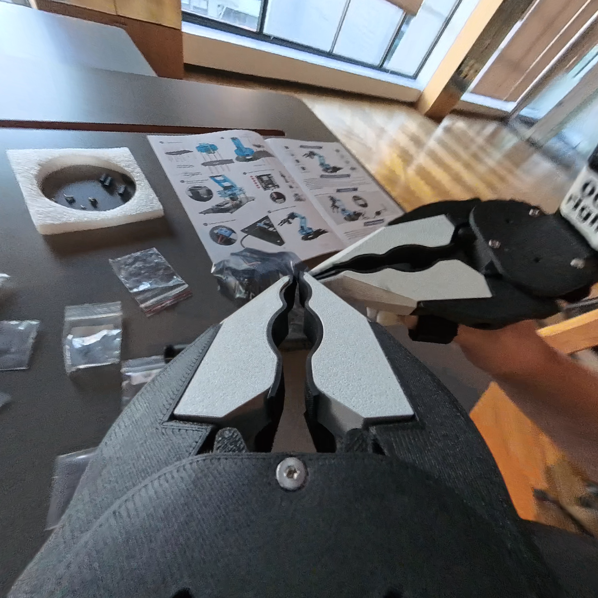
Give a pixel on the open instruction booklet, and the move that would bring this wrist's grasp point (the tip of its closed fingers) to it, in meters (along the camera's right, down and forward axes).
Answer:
(269, 191), offset (-0.046, -0.156, 0.244)

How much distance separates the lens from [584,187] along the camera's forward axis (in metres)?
0.134

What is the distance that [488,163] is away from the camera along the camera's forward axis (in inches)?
188.04

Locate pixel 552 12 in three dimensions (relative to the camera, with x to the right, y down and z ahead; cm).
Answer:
(450.1, -508.1, 445.1)

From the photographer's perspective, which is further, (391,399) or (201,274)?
(201,274)

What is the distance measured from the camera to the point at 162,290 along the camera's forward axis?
0.264 meters

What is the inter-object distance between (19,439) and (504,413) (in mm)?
2392

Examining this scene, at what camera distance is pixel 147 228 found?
0.296 meters

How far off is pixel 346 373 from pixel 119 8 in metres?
3.113

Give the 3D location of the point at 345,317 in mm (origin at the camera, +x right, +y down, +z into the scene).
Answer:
(18, 7, 98)

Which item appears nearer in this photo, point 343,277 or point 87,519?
point 87,519

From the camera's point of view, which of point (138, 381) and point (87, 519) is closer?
point (87, 519)

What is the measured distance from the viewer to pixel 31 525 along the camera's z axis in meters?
0.156

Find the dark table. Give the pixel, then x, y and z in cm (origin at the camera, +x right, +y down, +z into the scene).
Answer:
(96, 103), at (-30.6, -29.5, 37.9)

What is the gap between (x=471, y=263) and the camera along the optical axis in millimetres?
161

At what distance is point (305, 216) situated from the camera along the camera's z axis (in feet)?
1.295

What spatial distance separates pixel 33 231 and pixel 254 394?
1.058 ft

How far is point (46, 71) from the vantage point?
1.233ft

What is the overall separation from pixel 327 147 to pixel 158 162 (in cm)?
36.6
